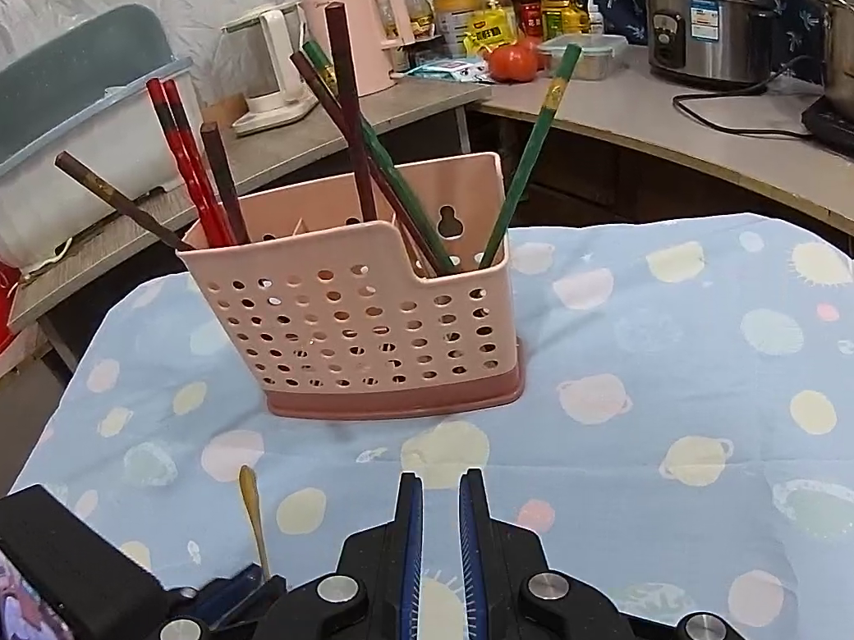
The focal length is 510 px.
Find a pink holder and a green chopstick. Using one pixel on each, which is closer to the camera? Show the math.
Pink holder: at (324, 307), depth ≈ 27.7 cm
Green chopstick: at (557, 84), depth ≈ 23.3 cm
Comparison: 23.3 < 27.7
Answer: green chopstick
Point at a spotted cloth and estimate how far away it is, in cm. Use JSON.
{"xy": [717, 436], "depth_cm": 26.7}
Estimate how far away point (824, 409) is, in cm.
25.5
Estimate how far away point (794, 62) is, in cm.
76.6
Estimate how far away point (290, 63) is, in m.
0.724
